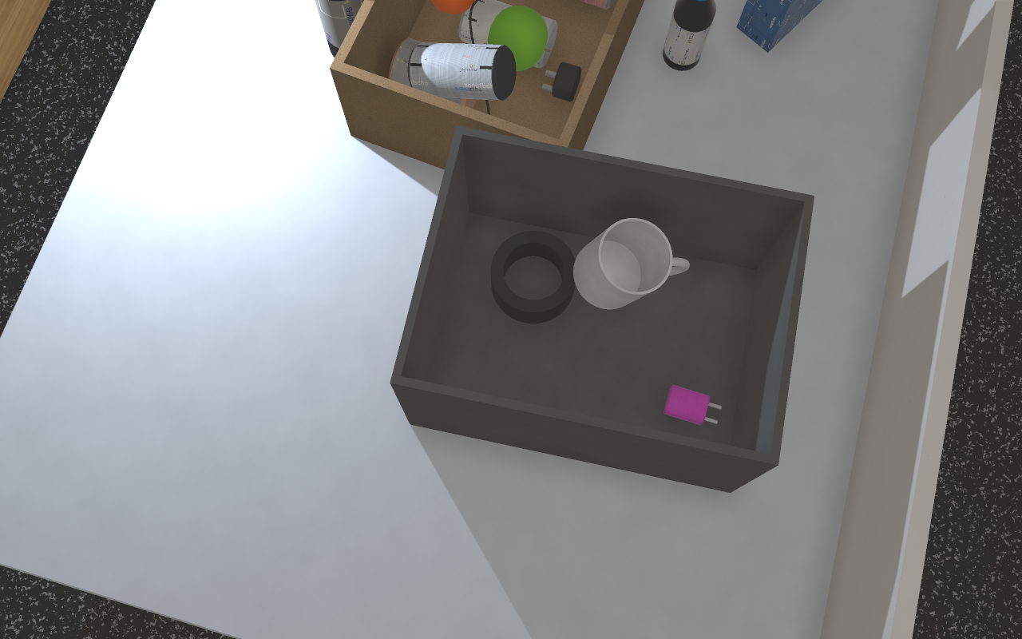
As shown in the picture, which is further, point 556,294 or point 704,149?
point 704,149

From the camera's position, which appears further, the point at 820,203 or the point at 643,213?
the point at 820,203

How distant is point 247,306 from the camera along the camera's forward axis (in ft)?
4.125

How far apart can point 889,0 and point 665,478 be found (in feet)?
2.510

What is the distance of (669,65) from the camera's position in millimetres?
1361

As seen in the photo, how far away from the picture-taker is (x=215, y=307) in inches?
49.46

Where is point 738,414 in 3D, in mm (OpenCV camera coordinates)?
(276, 116, 1189)

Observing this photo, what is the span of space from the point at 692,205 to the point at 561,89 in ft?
0.948

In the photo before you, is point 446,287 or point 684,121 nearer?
point 446,287

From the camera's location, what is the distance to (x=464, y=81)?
119.0 cm

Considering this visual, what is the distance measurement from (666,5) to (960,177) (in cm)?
49.8

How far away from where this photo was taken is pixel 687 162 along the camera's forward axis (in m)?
1.321

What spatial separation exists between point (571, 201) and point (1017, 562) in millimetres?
1440

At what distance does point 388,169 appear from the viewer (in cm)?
131.5

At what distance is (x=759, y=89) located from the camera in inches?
53.30

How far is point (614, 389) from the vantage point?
1.225 m

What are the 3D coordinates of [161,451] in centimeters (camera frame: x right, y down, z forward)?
(-42.8, 16.2, 120.2)
